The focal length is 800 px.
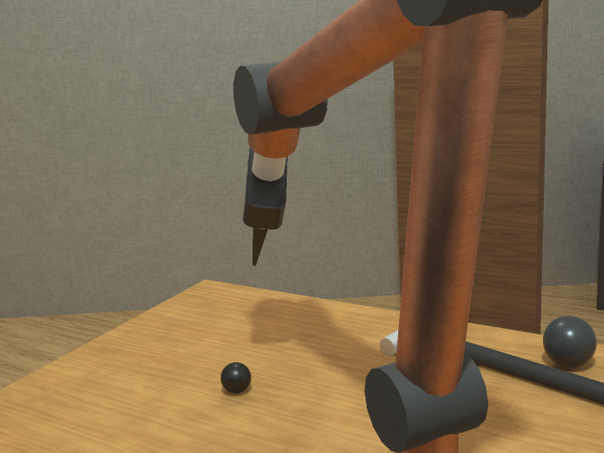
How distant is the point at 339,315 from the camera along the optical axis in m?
1.263

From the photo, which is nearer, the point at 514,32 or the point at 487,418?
the point at 487,418

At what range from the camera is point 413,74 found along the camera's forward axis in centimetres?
225.1

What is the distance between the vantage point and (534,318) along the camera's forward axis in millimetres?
2269

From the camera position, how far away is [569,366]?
103.2 cm

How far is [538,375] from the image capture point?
0.998m

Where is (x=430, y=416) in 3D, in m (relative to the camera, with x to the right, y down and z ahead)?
(0.113, 0.168, 0.712)

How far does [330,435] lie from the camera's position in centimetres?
92.7

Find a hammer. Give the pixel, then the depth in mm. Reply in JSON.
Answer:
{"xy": [529, 372], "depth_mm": 1007}

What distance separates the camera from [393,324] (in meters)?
1.217

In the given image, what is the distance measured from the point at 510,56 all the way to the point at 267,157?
1319mm

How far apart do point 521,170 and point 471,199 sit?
160.6cm

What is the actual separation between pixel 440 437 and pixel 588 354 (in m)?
0.372

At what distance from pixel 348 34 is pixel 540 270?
5.608 feet

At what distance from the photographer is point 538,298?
7.459 ft

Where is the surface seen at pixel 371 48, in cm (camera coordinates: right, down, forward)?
(5.9, -15.2, 68.4)

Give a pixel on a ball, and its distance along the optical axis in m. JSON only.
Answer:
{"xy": [569, 341], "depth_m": 1.015}

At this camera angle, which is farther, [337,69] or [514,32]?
[514,32]
